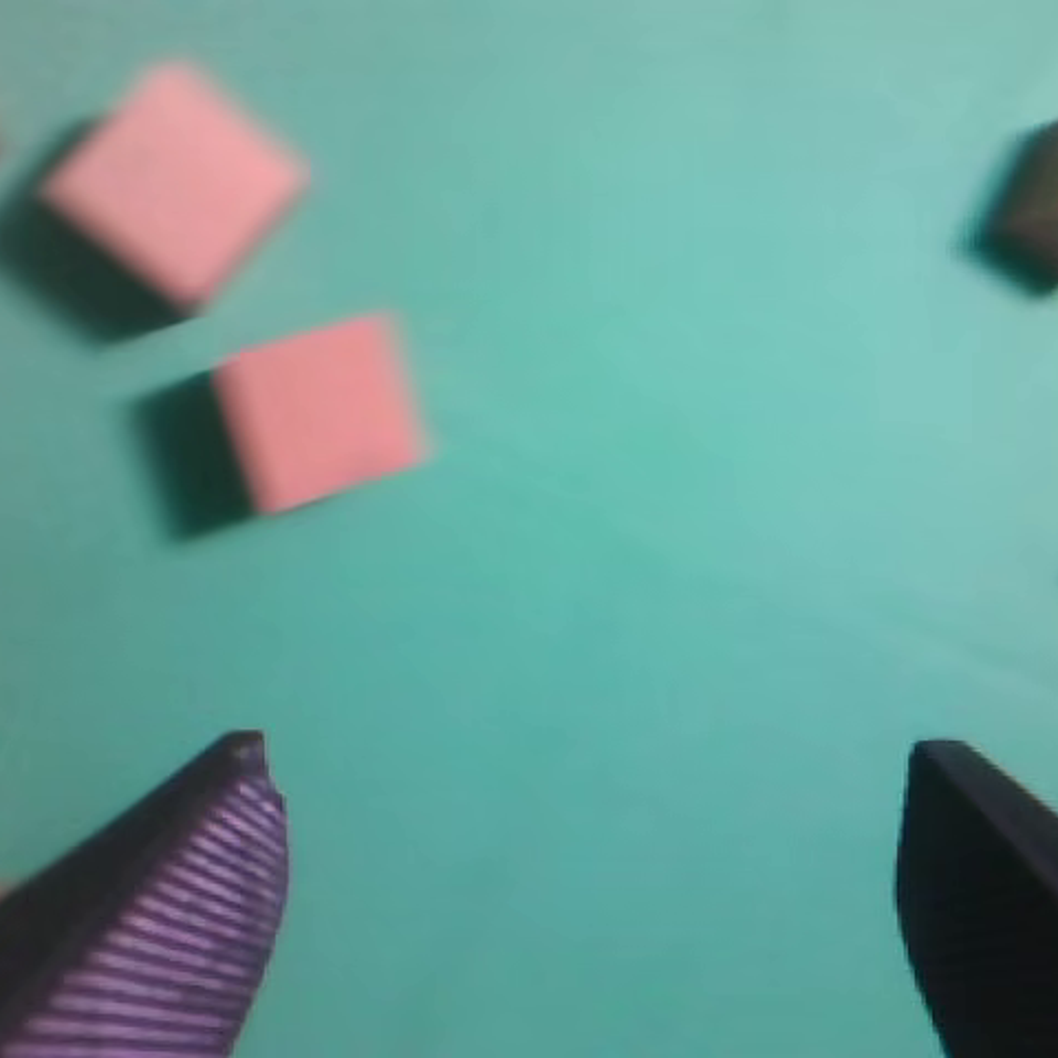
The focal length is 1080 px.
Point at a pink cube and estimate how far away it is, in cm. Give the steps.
Position in the image: (179, 186)
Edge pixels: (115, 255), (240, 110)
Apparent span = √((240 - 115)² + (255 - 110)²) = 191 px
True span ≈ 3.4 cm
Depth = focal length · true span / apparent span = 1080 · 3.4 / 191 = 19.2 cm
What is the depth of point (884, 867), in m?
0.284
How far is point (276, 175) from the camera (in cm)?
19.6
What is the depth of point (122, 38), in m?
0.212
